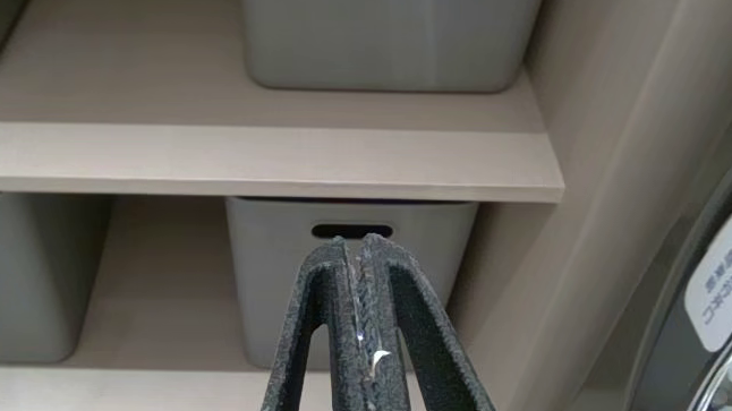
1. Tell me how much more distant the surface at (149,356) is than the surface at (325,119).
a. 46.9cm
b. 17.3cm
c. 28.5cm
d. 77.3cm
c.
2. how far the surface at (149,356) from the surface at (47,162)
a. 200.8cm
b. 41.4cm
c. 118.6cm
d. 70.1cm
b.
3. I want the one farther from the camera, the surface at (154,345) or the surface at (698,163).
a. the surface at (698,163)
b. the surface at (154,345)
b.
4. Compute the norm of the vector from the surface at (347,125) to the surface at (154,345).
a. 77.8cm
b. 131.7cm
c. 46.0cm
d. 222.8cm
c.
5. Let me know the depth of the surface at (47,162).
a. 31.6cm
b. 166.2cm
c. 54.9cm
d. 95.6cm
c.
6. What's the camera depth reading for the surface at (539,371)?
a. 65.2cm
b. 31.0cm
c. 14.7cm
a.
